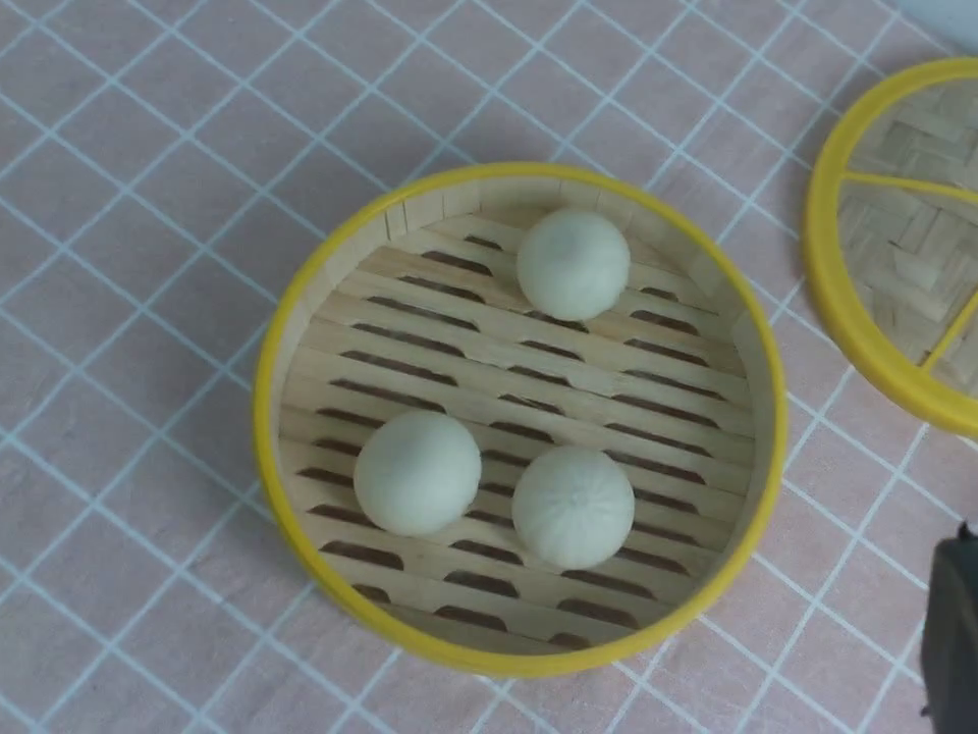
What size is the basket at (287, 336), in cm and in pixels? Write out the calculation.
Physical size ≈ 21.7 cm
Opposite edges: (253, 420), (786, 420)
Size in pixels = 786 - 253 = 533 px
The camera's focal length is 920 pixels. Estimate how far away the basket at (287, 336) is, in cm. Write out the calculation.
Depth = focal length · physical size / size in pixels = 920 · 21.7 / 533 = 37.5 cm
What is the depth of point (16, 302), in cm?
42.5
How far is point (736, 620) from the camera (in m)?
0.433
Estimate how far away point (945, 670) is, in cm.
9.5
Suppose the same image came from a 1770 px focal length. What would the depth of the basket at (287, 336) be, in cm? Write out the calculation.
Depth = focal length · physical size / size in pixels = 1770 · 21.7 / 533 = 72.1 cm
